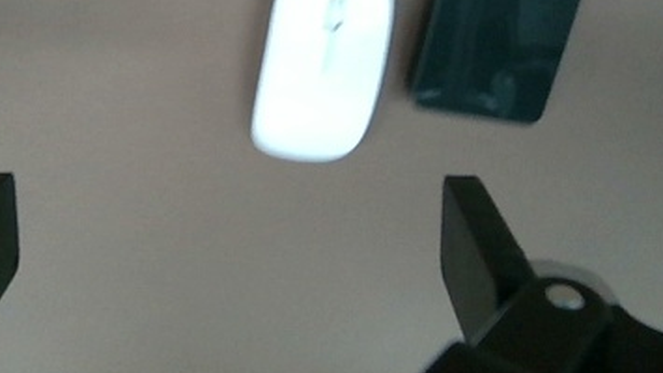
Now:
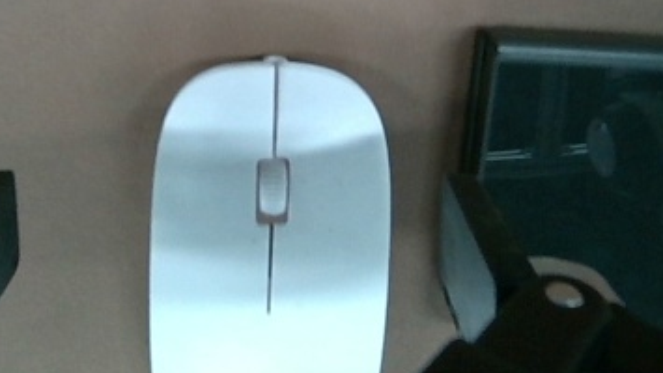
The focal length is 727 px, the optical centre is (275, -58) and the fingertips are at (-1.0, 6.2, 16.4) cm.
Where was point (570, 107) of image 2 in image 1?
[478, 3]
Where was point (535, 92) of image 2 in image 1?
out of view
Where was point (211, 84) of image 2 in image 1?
out of view
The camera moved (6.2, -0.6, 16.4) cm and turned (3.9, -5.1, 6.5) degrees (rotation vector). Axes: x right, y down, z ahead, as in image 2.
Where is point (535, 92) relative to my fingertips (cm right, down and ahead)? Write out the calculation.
Match in image 1: out of view, so can't triangulate
Depth by eye ≈ 16.7 cm
Right of the camera = (x − centre x) × depth / focal length = (535 − 275) × 16.7 / 727 = 6.0 cm
Down from the camera = (y − centre y) × depth / focal length = (92 − (-58)) × 16.7 / 727 = 3.4 cm
From the fingertips = (right, down, depth) − fingertips = (6.0, 3.4, 16.7) − (-1.0, 6.2, 16.4) = (7.0, -2.8, 0.3) cm
Would closing now pinch that exact spot? no
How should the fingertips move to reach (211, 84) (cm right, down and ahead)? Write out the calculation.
Match in image 1: out of view, so can't triangulate
Depth by eye ≈ 16.7 cm
Right of the camera = (x − centre x) × depth / focal length = (211 − 275) × 16.7 / 727 = -1.5 cm
Down from the camera = (y − centre y) × depth / focal length = (84 − (-58)) × 16.7 / 727 = 3.3 cm
From the fingertips = (right, down, depth) − fingertips = (-1.5, 3.3, 16.7) − (-1.0, 6.2, 16.4) = (-0.5, -2.9, 0.3) cm
Would closing now pinch that exact spot? no
